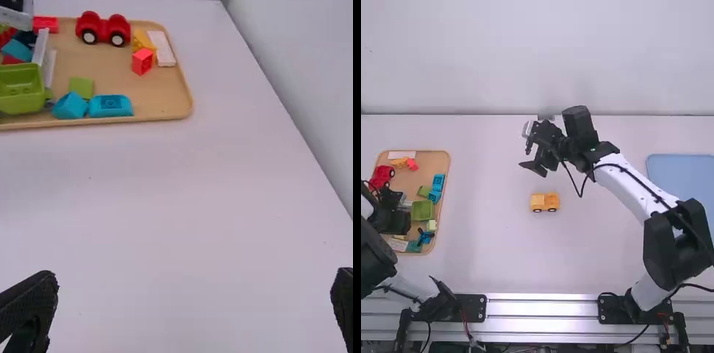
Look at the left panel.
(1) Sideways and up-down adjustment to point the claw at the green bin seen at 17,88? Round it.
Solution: 25 cm to the left; 1 cm up
